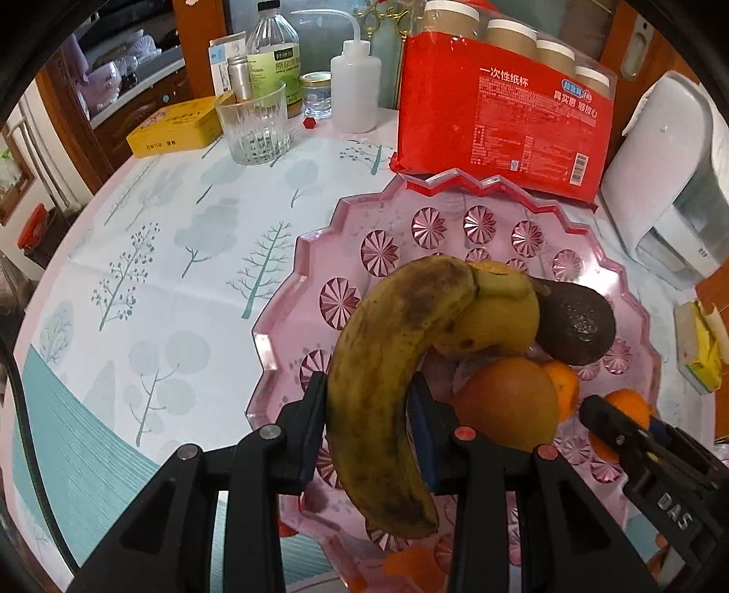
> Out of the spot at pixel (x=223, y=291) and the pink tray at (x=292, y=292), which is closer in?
The nearer one is the pink tray at (x=292, y=292).
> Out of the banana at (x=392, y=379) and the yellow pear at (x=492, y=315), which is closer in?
The nearer one is the banana.
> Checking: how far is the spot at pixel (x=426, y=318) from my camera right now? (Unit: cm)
Around 11 centimetres.
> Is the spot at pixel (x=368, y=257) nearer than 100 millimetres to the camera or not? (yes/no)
No
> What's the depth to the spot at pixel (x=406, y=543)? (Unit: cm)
It's 10 centimetres away.
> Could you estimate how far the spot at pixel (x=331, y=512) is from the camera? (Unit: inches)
Maybe 4 inches.
